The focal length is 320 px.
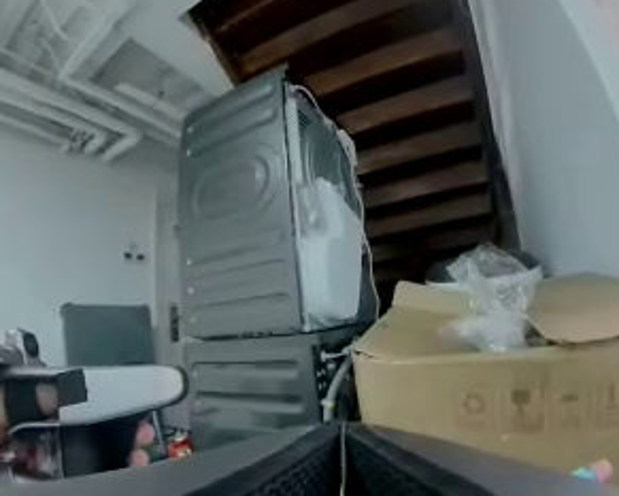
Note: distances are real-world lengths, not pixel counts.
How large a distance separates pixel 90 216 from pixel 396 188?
2.175 meters

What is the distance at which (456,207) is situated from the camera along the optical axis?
6.887ft

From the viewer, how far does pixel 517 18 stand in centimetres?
91.0

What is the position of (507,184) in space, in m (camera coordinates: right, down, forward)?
(1.406, -0.476, 2.024)

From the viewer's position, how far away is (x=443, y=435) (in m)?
0.378

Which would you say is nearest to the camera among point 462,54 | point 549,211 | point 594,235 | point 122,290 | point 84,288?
point 594,235

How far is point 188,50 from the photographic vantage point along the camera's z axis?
5.221 ft

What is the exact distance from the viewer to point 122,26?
1351 millimetres

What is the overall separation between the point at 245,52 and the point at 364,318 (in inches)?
62.91

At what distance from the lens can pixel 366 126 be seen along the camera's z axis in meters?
1.783

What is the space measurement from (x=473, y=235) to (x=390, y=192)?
2.380ft

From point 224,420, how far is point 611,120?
4.237 feet

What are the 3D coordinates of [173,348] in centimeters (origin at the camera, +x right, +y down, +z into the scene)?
(-109.9, 78.4, 245.1)

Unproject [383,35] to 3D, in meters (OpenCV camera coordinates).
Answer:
(0.358, -1.114, 1.477)

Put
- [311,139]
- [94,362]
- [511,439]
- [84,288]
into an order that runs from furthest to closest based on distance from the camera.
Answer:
[84,288], [94,362], [311,139], [511,439]

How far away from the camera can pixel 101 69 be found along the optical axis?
1779mm

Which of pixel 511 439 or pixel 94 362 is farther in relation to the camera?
pixel 94 362

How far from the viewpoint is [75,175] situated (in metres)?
2.086

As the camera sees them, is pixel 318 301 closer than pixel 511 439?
No

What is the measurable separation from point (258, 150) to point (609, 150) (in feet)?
3.115

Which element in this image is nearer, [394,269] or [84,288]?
[84,288]

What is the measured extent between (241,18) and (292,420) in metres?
1.791

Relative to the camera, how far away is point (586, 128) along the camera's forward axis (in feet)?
2.105
